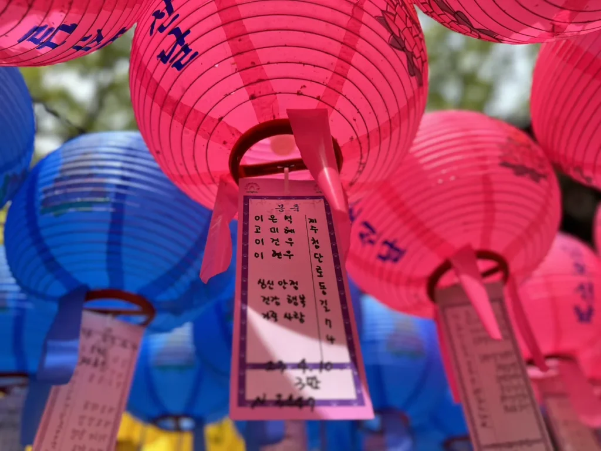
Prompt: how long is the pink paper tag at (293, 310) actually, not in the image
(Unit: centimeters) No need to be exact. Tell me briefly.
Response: Probably 22 cm.

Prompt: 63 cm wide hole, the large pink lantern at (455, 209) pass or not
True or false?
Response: true

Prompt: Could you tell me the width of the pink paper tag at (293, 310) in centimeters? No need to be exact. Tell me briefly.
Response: 11 cm

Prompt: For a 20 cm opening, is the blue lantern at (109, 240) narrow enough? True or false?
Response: false

